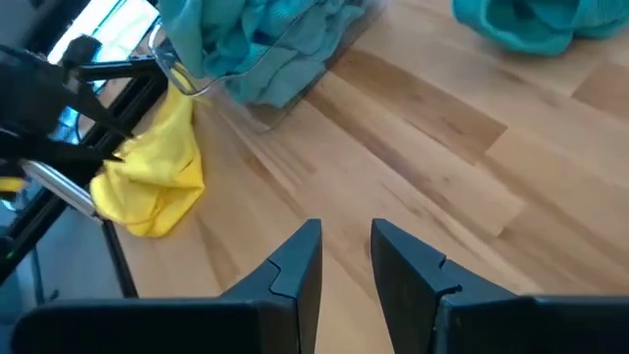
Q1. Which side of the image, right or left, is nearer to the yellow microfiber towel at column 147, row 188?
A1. Left

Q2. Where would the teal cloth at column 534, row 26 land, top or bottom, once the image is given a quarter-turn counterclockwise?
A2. Top

